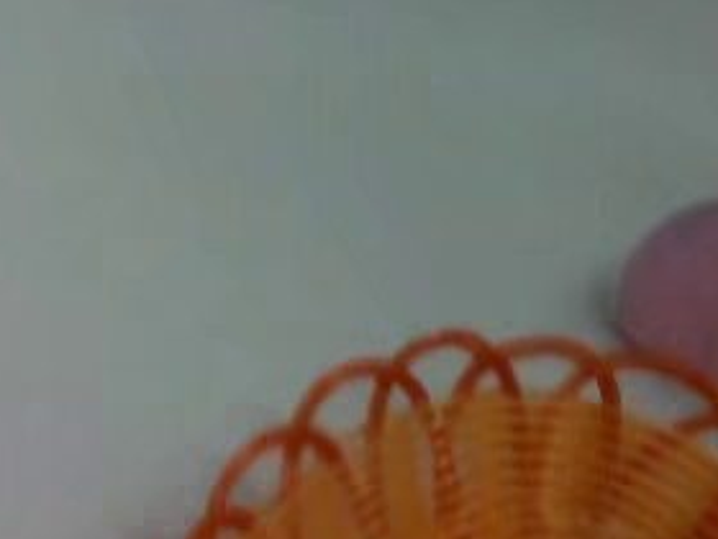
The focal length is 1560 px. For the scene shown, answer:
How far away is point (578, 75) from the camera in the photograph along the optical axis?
0.589m

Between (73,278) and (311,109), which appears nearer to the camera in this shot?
(73,278)

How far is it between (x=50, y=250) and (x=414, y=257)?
0.105 meters

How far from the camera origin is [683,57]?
2.102 feet

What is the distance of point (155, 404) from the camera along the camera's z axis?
0.337 meters

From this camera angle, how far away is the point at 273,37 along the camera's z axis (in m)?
0.533

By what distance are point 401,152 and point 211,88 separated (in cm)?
6.2

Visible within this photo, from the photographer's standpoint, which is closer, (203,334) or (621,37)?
(203,334)

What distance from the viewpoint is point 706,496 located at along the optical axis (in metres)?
0.328

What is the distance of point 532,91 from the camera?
0.560 meters

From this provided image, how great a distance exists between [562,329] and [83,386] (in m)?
0.142

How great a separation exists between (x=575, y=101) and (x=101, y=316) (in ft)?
0.844

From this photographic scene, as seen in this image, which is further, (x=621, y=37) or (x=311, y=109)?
(x=621, y=37)

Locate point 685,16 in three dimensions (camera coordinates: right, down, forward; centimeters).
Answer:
(14.1, -11.0, 68.5)

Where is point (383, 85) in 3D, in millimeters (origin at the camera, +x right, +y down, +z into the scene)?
(8, -62, 525)

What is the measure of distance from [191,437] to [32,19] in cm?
20.5

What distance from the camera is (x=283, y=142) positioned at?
46.6 centimetres

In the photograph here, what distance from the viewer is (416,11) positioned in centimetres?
59.4

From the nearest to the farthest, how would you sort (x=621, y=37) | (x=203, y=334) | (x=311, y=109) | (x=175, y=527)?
1. (x=175, y=527)
2. (x=203, y=334)
3. (x=311, y=109)
4. (x=621, y=37)

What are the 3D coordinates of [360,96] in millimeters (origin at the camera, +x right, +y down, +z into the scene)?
(1, -57, 513)

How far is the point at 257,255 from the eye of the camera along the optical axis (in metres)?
0.405

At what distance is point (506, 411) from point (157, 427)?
2.88 inches

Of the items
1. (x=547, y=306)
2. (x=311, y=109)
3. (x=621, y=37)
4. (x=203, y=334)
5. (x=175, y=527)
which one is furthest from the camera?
(x=621, y=37)
